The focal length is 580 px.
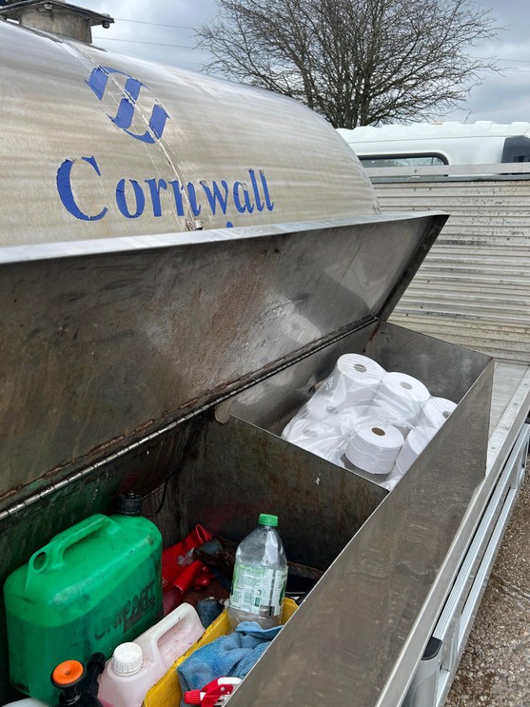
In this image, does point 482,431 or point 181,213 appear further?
point 482,431

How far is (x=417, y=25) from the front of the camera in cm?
1092

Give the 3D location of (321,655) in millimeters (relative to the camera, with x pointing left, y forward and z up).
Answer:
(-101, 1051, -542)

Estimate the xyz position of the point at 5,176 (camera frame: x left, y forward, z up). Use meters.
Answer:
(0.50, 1.11, 0.34)

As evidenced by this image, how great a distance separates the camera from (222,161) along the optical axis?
66.8 inches

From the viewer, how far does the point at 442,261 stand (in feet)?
12.8

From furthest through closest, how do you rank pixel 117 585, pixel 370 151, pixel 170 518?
pixel 370 151 → pixel 170 518 → pixel 117 585

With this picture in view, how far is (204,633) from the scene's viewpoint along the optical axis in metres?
1.47

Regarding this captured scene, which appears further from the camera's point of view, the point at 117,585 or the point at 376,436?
the point at 376,436

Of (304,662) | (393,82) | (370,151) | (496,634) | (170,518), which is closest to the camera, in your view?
(304,662)

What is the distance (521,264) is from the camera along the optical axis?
3.65 m

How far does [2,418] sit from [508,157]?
16.5 ft

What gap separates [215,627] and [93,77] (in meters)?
1.40

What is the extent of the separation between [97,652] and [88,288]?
856mm

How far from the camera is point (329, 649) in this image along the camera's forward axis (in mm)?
1078

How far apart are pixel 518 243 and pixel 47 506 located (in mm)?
3246

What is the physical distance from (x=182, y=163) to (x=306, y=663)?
121 cm

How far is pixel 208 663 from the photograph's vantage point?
1.26 metres

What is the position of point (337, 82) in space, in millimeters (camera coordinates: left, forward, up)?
(-1394, 11206, 5229)

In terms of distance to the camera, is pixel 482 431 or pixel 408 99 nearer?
pixel 482 431

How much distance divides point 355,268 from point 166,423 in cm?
111

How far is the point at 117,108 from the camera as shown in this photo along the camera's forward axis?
1.45m

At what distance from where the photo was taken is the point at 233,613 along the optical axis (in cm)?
151
